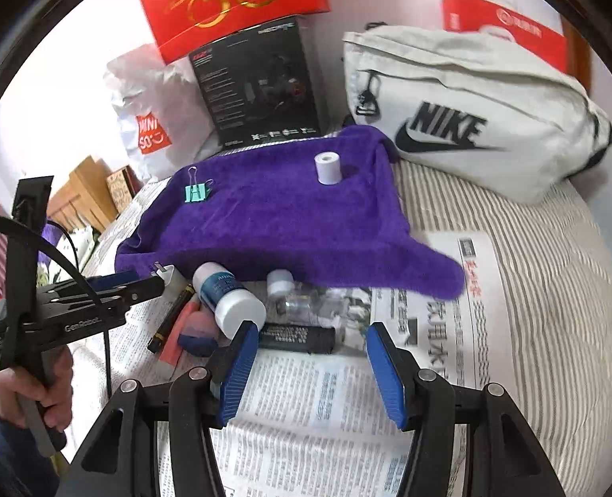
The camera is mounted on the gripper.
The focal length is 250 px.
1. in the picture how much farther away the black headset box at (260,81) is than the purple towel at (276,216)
2.8 inches
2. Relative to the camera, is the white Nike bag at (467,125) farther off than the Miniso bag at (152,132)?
No
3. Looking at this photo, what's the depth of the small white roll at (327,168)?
11.1 inches
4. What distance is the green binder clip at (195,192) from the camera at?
13.3 inches
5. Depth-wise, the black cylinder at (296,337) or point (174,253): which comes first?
The black cylinder at (296,337)
